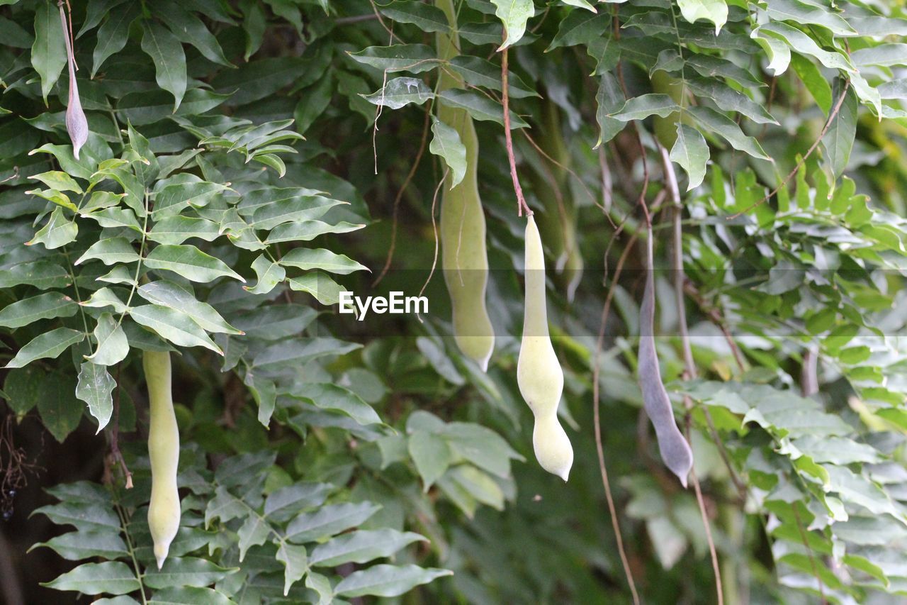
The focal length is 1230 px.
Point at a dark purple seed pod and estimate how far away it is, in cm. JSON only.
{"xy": [656, 385], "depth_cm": 62.5}
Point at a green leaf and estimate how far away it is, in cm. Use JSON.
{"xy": [386, 581], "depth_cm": 63.6}
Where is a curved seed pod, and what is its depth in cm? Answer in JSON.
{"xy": [541, 367], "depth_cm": 55.5}
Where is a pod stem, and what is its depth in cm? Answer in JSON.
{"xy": [510, 136], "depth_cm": 61.2}
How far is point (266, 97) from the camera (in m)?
0.695
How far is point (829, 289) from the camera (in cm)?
74.8
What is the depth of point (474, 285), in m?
0.636
